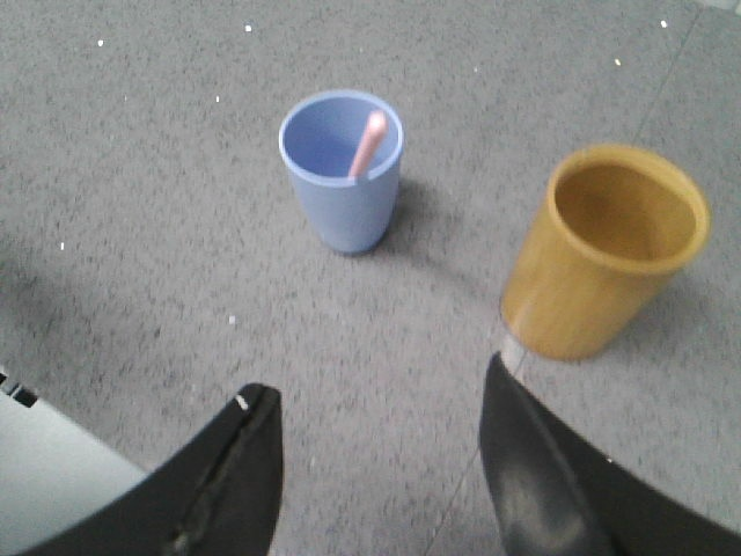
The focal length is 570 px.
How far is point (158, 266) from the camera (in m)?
0.439
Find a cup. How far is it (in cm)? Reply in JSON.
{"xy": [621, 220], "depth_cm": 34.8}
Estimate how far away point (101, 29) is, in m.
0.583
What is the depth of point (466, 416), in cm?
37.4
